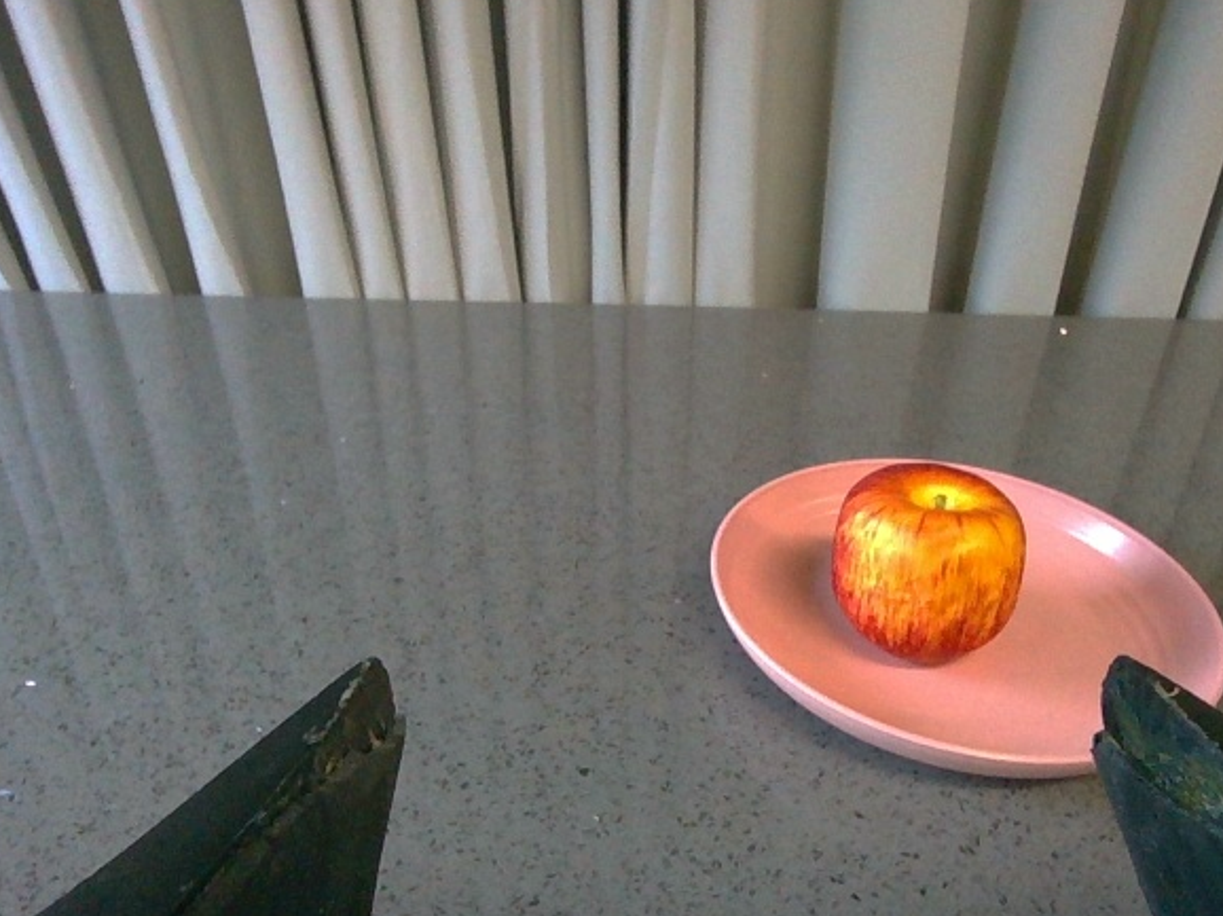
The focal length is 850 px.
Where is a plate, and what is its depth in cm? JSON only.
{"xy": [1103, 608], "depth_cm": 35.4}
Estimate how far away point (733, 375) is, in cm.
60.5
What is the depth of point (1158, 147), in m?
0.65
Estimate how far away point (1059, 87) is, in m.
0.63
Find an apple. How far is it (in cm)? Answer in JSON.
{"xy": [929, 559], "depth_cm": 29.0}
